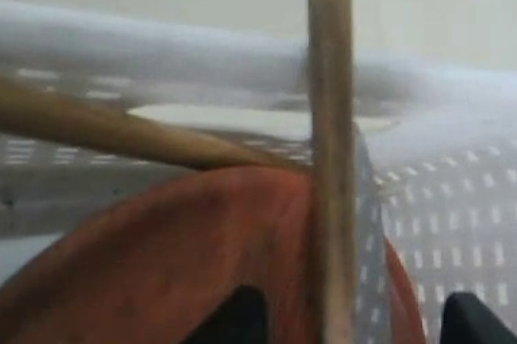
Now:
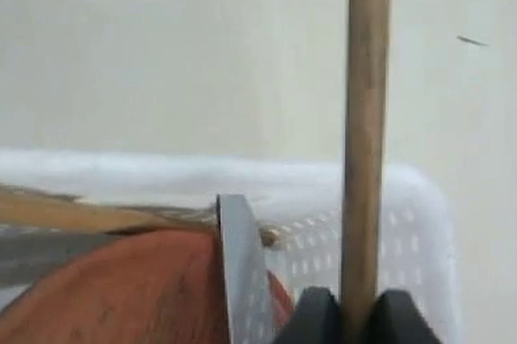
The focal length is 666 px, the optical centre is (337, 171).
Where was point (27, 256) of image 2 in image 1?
[60, 196]
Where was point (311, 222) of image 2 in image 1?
[431, 167]
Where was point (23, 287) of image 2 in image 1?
[55, 236]
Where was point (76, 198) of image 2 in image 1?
[130, 104]
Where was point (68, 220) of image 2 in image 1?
[117, 136]
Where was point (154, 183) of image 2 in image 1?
[251, 85]
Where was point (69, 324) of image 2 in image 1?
[116, 295]
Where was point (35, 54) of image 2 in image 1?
out of view
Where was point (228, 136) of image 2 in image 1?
hidden
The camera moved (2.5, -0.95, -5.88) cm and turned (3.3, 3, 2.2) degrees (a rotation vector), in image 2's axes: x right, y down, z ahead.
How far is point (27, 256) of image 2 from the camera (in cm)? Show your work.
Same point in image 1: (60, 196)
Lens distortion: small
With the camera's turn undone = (60, 196) rotated by (-3.3, -3, -2.2) degrees = (19, 247)
Shift in y = 247 - 256 = -9 px, too small to triangulate
Depth ≈ 21.2 cm
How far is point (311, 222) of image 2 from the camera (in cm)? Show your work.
Same point in image 1: (431, 167)
Lens distortion: small
With the camera's turn undone = (431, 167) rotated by (-3.3, -3, -2.2) degrees = (396, 202)
Shift in x = 396 - 311 = 85 px
Pixels from centre = 396 - 337 = 59 px
Depth = (focal length * move right - pixels from centre * move ahead) / shift = (666 * 2.5 - 59 * (-5.88)) / 85 = (1665 - (-346.92)) / 85 = 2011.92 / 85 = 23.7 cm
